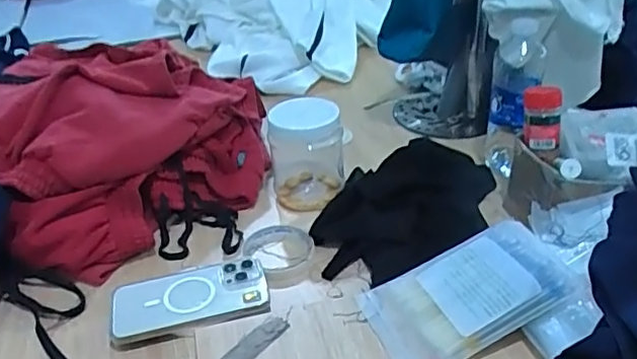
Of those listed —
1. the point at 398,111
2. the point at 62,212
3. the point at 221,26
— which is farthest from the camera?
the point at 221,26

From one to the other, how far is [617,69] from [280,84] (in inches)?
21.94

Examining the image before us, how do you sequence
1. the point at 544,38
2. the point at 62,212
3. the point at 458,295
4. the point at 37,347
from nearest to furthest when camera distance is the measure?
the point at 458,295 → the point at 37,347 → the point at 62,212 → the point at 544,38

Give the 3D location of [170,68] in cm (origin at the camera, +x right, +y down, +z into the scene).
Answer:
(-19.8, -14.9, 78.4)

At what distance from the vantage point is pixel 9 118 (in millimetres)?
709

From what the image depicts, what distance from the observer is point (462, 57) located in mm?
925

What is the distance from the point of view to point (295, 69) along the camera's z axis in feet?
3.67

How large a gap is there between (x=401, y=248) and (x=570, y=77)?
0.35 meters

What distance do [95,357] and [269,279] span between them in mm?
196

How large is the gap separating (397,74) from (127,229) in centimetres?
59.2

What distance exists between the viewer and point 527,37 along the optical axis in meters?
0.72

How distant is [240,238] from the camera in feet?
2.37

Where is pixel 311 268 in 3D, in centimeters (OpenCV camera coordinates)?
(-0.8, 10.1, 66.6)

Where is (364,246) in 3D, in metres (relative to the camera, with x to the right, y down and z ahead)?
(0.053, 0.079, 0.684)

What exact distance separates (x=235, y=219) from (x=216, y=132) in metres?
0.12

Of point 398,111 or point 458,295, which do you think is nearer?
point 458,295

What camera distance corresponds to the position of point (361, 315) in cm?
54.8

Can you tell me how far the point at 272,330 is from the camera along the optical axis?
541 mm

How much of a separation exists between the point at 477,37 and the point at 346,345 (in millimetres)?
544

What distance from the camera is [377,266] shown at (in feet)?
2.25

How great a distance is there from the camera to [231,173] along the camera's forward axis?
79.1 centimetres

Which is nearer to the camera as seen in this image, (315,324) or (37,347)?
(315,324)

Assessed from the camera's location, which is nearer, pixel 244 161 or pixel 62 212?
pixel 62 212
